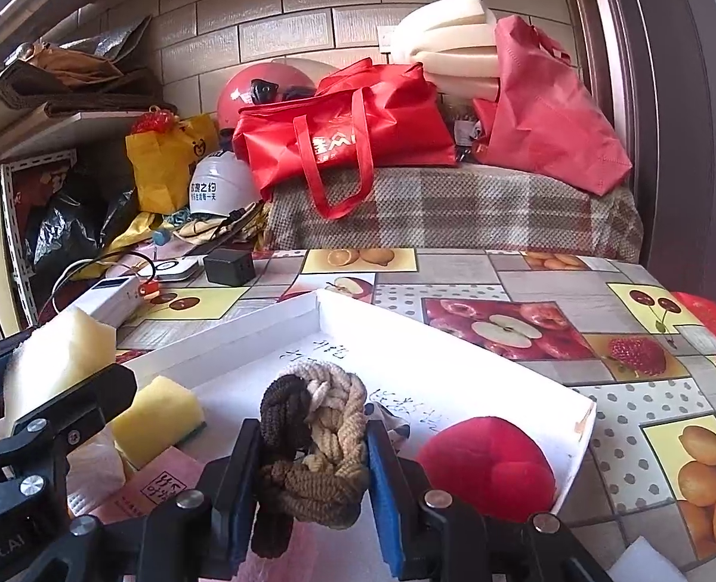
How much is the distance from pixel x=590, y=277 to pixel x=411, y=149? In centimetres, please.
around 37cm
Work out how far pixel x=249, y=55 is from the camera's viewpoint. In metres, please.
around 0.87m
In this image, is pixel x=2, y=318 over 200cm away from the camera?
no
